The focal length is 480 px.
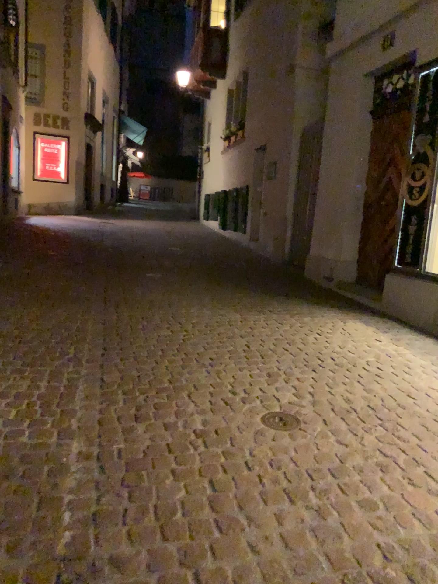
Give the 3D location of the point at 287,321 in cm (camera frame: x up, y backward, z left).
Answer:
(-31, -420, -60)

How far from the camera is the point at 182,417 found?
2.44 metres

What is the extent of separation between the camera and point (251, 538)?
1.63 m

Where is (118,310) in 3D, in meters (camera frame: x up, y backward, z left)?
(-0.22, -4.30, 0.89)

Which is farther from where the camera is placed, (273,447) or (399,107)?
(399,107)

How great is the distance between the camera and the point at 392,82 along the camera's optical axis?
476 cm

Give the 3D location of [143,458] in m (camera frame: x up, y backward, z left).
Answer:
(-0.74, -2.07, 0.32)

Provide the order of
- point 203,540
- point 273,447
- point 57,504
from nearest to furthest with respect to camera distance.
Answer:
1. point 203,540
2. point 57,504
3. point 273,447

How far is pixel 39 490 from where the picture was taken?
1809mm

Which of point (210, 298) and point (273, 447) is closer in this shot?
point (273, 447)

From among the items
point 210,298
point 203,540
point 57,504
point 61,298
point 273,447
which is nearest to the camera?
point 203,540

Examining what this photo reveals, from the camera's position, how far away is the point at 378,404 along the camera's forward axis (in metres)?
2.69

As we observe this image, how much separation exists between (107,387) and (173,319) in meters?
1.42

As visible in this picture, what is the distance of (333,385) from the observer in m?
2.90

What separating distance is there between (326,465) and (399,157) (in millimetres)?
3500

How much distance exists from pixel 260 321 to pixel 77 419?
211 cm

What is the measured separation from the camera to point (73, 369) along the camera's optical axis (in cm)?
296

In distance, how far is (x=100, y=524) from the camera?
167 cm

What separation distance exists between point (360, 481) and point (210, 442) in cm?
67

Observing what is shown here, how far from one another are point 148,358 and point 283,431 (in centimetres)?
121

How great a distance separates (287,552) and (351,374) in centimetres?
168

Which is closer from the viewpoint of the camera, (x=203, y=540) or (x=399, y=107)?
(x=203, y=540)

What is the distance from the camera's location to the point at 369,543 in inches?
64.0
